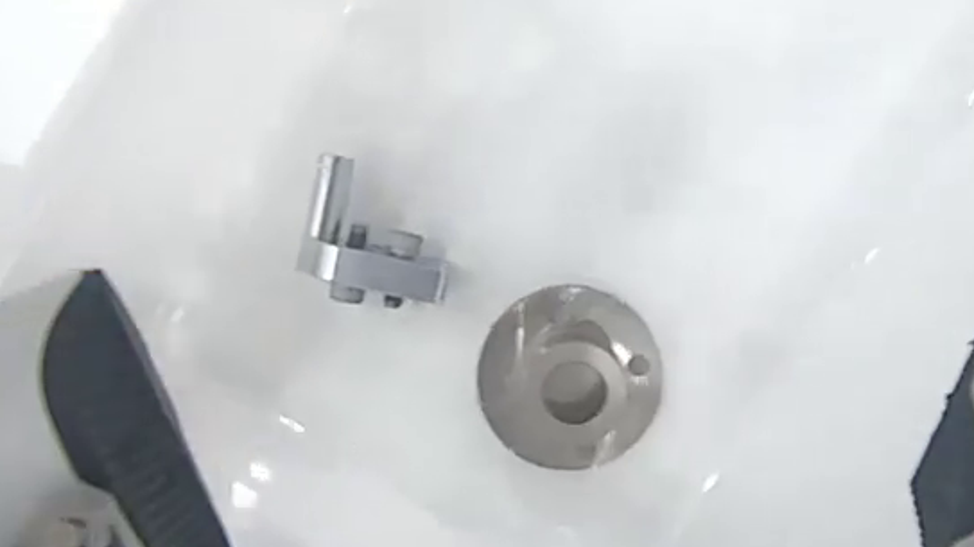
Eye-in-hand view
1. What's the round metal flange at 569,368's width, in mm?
It measures about 56 mm.
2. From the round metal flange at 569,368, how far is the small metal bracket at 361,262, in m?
About 0.069 m.
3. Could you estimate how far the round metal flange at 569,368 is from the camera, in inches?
Its depth is about 10.0 in.
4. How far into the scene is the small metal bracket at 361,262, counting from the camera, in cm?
That's 23.6 cm.
